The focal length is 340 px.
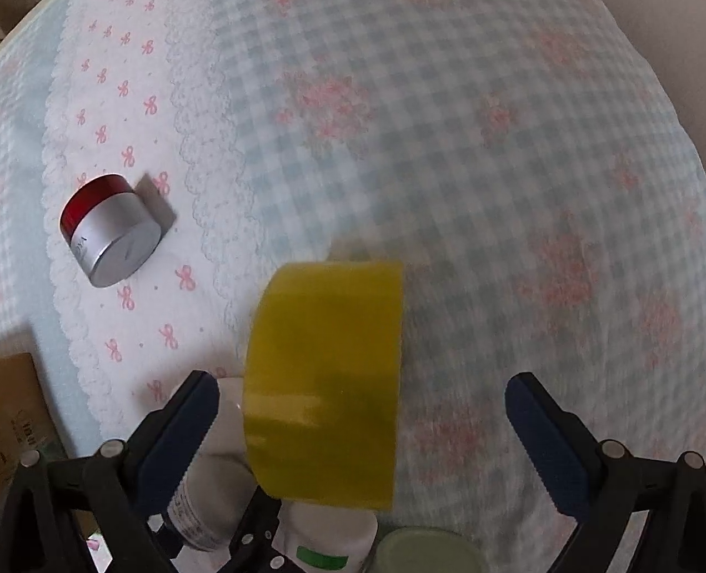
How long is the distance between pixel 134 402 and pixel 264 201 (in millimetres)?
155

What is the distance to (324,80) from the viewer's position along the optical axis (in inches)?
6.65

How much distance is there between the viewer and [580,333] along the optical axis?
0.160 meters

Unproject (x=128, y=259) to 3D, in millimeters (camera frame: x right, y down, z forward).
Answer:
(-128, -15, 164)

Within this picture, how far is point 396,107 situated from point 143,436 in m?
0.185

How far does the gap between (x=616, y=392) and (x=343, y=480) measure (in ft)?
0.595

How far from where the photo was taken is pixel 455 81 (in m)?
0.164

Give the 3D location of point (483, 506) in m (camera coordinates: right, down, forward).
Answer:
(0.078, 0.133, 0.163)

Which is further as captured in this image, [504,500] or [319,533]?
[504,500]

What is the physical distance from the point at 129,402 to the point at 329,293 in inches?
7.06

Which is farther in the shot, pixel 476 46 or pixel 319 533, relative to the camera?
pixel 476 46

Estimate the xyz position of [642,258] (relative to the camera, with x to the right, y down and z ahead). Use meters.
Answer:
(0.183, -0.016, 0.157)

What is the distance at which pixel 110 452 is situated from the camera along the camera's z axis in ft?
0.201

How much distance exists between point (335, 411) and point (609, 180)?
0.203m

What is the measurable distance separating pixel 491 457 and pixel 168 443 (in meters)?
0.165

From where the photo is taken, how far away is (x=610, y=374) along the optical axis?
158 mm

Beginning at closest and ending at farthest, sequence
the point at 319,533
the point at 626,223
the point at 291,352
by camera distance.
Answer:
the point at 291,352
the point at 319,533
the point at 626,223

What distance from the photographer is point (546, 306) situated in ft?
0.529

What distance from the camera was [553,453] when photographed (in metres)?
0.070

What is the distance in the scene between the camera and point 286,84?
0.170 meters

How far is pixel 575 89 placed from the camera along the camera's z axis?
0.523 ft

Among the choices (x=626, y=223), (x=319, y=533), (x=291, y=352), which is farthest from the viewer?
(x=626, y=223)

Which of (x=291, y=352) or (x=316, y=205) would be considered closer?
(x=291, y=352)
